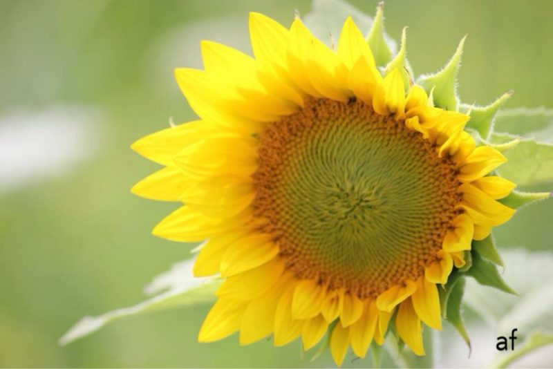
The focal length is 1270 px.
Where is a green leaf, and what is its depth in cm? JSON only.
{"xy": [157, 303], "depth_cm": 58.7}
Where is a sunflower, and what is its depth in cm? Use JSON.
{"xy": [321, 190], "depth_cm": 59.0}
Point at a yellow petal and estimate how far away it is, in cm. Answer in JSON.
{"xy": [245, 82], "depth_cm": 57.9}
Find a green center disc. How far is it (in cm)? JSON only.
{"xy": [353, 196], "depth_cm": 57.7}
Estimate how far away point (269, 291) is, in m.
0.605
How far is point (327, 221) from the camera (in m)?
0.592
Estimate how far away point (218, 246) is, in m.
0.595
